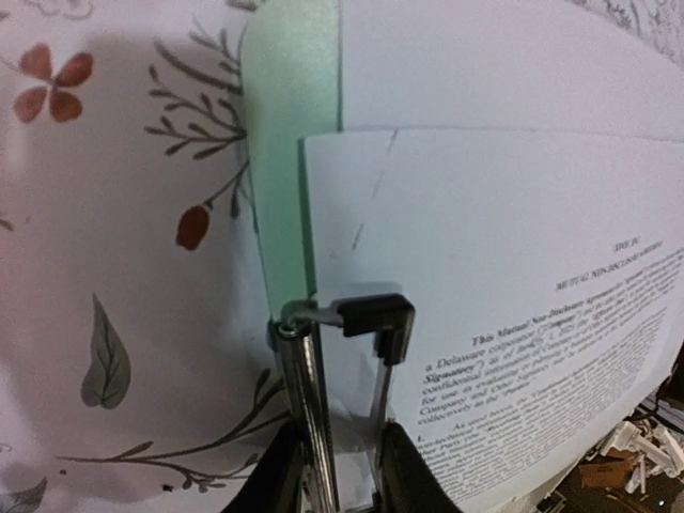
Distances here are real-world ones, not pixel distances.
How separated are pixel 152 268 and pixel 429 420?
8.8cm

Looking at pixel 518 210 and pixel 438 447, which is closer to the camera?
pixel 518 210

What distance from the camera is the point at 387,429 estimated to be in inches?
3.41

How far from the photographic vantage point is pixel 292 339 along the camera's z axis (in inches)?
2.85

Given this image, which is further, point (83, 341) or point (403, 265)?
point (403, 265)

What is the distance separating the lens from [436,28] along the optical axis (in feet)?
0.215

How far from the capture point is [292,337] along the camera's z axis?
0.237 feet

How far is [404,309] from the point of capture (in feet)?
0.244

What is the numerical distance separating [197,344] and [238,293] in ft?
0.047

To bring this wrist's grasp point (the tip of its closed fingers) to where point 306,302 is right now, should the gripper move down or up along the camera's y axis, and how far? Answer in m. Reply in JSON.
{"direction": "up", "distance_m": 0.042}

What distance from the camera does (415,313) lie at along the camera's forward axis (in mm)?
76

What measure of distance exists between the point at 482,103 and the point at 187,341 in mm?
83

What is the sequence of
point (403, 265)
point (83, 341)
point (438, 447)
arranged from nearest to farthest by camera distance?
point (83, 341) < point (403, 265) < point (438, 447)

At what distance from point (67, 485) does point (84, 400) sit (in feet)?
0.106

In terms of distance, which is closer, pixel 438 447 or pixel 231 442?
pixel 231 442

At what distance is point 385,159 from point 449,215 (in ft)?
0.068

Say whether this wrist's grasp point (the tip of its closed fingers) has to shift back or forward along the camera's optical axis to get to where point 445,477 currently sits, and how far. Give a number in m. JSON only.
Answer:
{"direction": "forward", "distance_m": 0.028}

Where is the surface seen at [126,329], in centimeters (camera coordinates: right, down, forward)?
(-4.1, 1.5, 6.1)

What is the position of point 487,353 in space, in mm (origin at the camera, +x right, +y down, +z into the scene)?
(44, 30, 98)

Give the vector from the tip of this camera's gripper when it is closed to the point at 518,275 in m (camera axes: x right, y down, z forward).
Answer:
(0.050, -0.046, 0.001)

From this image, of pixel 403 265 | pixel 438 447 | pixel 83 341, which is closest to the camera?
pixel 83 341

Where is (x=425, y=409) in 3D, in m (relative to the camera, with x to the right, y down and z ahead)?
(0.025, 0.047, 0.098)

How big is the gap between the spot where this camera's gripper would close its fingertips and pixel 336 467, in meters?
0.013

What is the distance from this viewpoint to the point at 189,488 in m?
0.081

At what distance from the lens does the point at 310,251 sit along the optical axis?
0.239 ft

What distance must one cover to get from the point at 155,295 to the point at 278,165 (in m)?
0.034

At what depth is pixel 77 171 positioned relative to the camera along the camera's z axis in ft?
0.157
